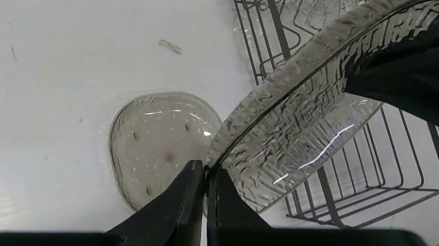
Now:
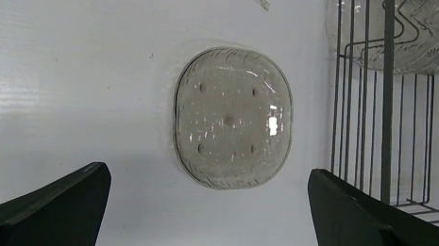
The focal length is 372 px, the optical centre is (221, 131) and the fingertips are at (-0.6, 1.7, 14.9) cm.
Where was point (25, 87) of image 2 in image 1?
out of view
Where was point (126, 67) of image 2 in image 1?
[59, 136]
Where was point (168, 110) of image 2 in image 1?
[108, 164]
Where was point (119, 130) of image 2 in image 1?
[65, 194]
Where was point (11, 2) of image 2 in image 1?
out of view
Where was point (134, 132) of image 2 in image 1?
[80, 192]
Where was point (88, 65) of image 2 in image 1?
[22, 143]
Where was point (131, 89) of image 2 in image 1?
[68, 154]
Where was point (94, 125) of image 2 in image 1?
[40, 195]
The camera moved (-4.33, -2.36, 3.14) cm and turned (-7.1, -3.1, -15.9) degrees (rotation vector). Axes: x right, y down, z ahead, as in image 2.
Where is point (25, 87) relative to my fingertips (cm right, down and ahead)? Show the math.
In image 1: out of view, so can't triangulate
Depth by eye ≈ 29.6 cm
Right of the camera = (x - centre x) * depth / focal length = (25 - 221) * 29.6 / 372 = -15.6 cm
Down from the camera = (y - centre y) * depth / focal length = (87 - 131) * 29.6 / 372 = -3.5 cm
From the fingertips = (right, down, depth) - fingertips = (-15.6, -3.5, 29.6) - (-0.6, 1.7, 14.9) = (-15.0, -5.2, 14.7) cm
Between the fingers? no
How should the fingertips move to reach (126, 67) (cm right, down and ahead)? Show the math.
In image 1: (59, 136)
Lens distortion: small
Corrected for the turn = (59, 136) rotated by (7.1, 3.1, 15.9) degrees = (91, 49)
Shift in x = 91 - 126 = -35 px
Pixels from centre = 91 - 221 = -130 px
Depth = (focal length * move right - pixels from centre * move ahead) / shift = (372 * (-4.33) - (-130) * 3.14) / (-35) = (-1610.76 - (-408.2)) / (-35) = -1202.56 / (-35) = 34.4 cm
Right of the camera = (x - centre x) * depth / focal length = (126 - 221) * 34.4 / 372 = -8.8 cm
Down from the camera = (y - centre y) * depth / focal length = (67 - 131) * 34.4 / 372 = -5.9 cm
From the fingertips = (right, down, depth) - fingertips = (-8.8, -5.9, 34.4) - (-0.6, 1.7, 14.9) = (-8.2, -7.6, 19.5) cm
Between the fingers? no
